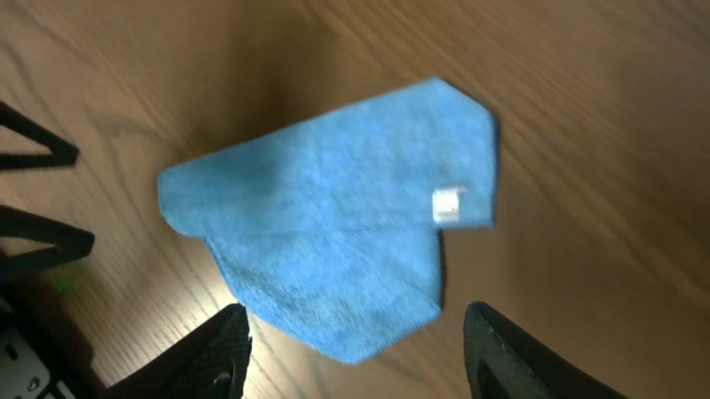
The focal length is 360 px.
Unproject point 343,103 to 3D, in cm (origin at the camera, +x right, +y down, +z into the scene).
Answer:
(-0.8, -8.8, 33.7)

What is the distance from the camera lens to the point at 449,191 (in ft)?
1.013

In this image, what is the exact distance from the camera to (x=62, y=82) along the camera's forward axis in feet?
1.237

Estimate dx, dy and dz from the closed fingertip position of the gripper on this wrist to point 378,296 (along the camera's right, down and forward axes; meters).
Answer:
(0.023, 0.048, 0.209)

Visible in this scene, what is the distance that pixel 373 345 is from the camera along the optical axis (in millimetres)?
292

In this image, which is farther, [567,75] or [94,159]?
[94,159]

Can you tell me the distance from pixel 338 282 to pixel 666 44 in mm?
353

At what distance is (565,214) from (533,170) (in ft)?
0.147

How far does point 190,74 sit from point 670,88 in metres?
0.440

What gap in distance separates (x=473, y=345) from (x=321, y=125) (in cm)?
27.2

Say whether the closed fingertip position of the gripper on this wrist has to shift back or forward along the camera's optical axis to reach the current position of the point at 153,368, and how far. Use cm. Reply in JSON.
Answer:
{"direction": "back", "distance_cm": 3.3}

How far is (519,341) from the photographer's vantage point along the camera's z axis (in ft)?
0.230

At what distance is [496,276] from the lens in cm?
29.6

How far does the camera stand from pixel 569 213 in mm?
297

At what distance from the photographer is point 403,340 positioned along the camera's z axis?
11.63 inches

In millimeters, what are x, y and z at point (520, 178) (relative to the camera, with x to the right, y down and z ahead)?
(144, -16, 306)

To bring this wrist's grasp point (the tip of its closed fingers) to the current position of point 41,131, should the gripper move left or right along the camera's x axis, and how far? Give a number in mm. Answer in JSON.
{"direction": "left", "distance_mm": 195}

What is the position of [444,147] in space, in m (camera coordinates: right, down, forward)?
(0.082, -0.044, 0.318)

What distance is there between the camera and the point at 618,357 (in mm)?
275

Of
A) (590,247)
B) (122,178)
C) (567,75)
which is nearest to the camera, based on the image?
(590,247)

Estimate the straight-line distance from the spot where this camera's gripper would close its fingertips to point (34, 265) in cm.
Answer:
17.7

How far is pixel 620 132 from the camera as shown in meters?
0.303

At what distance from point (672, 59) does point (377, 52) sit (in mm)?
256

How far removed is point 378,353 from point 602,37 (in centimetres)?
34.0

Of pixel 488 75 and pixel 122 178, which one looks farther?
pixel 122 178

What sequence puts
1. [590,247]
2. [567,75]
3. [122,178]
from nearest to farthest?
[590,247] → [567,75] → [122,178]

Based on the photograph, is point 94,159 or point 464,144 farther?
point 94,159
